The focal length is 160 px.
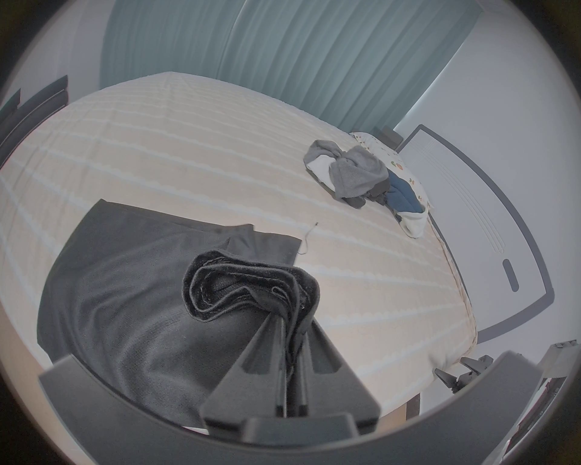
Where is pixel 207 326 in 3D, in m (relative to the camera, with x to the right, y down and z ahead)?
(-0.070, 0.080, 0.112)

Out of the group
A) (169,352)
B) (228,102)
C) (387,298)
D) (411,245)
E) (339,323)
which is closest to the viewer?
(169,352)

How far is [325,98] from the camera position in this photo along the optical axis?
1.096 m

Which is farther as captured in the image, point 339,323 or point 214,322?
point 339,323

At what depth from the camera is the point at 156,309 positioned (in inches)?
4.35

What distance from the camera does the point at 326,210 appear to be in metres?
0.328

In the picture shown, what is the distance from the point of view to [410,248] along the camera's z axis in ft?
1.380

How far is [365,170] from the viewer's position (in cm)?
33.7

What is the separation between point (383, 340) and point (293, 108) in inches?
46.04

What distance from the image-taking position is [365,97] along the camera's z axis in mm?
1057

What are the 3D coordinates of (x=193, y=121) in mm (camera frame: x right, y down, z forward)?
(-255, -296, 320)

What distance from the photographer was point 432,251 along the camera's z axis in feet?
1.721

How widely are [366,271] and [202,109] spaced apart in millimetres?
642

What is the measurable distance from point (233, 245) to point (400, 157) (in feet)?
4.732

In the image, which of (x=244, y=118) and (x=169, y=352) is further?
(x=244, y=118)

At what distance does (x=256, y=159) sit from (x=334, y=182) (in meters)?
0.187

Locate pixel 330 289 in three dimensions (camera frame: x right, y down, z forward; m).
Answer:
(0.061, 0.084, 0.224)

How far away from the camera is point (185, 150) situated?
253 millimetres

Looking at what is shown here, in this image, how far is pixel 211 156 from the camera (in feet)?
0.893

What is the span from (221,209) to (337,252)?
20.5 cm

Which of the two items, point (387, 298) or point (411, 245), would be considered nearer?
point (387, 298)

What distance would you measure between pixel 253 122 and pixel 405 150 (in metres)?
1.258

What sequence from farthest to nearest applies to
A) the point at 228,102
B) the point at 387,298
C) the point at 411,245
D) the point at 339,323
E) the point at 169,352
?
the point at 228,102 → the point at 411,245 → the point at 387,298 → the point at 339,323 → the point at 169,352
